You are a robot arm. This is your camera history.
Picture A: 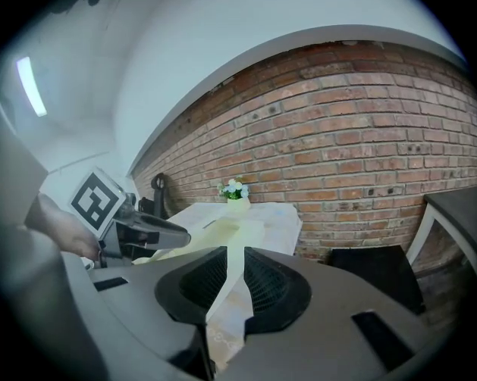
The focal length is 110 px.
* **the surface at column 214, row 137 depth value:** 636 millimeters
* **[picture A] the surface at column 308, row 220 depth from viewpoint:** 526 millimeters
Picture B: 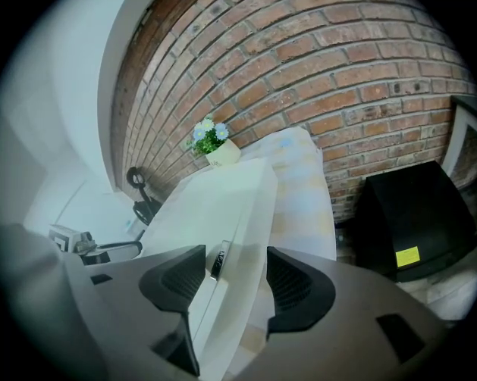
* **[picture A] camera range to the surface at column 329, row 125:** 344 millimeters
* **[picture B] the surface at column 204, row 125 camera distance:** 290 millimeters
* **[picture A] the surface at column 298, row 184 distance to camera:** 497 millimeters
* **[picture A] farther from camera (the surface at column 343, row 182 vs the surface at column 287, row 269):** The surface at column 343, row 182
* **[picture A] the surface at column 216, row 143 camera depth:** 641 millimeters
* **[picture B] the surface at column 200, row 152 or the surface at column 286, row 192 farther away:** The surface at column 200, row 152
